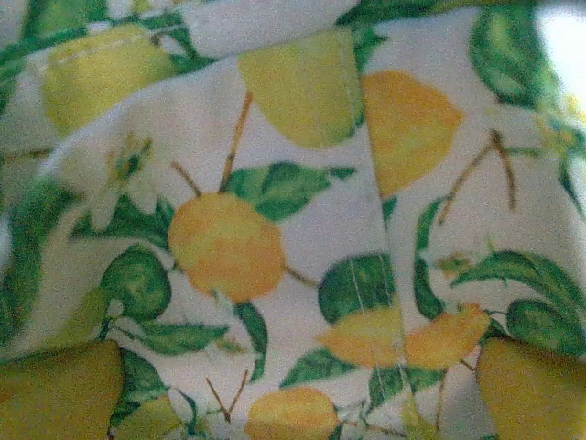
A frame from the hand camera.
### Which way should you move, and how far in each direction, so you point directly at the lemon-and-leaf cloth @ (275, 229)? (in mm) Just the number. Count left and down as positive.
(+6, -33)

### Approach-axis distance from fingertips to the lemon-and-leaf cloth @ (275, 229), please. (in mm) Just the number.
9

